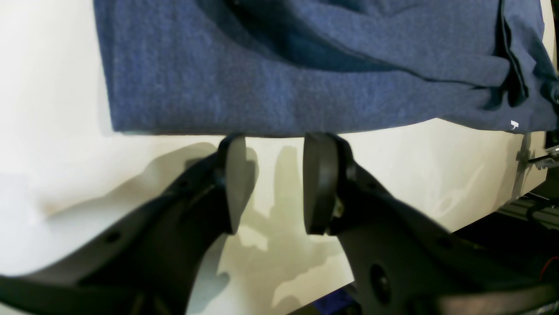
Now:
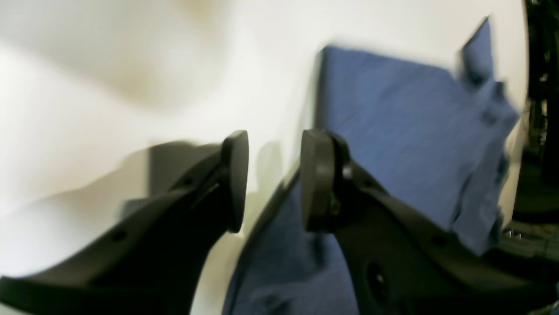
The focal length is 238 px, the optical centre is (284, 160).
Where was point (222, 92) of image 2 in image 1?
out of view
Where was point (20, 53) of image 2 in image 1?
out of view
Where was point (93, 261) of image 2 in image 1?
on the gripper
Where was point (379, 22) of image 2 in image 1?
out of view
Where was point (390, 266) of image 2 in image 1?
on the gripper
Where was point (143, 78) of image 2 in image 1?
out of view
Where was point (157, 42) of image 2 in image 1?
out of view
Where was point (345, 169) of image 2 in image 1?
on the gripper
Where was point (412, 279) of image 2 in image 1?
on the gripper
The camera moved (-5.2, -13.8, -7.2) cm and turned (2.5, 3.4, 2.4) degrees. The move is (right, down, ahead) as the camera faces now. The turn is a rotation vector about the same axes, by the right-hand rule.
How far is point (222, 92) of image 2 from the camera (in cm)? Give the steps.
Match in image 1: out of view, so can't triangulate
Estimated depth ≈ 14.8 cm
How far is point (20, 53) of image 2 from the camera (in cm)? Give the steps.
Match in image 1: out of view, so can't triangulate
Estimated depth ≈ 9.8 cm
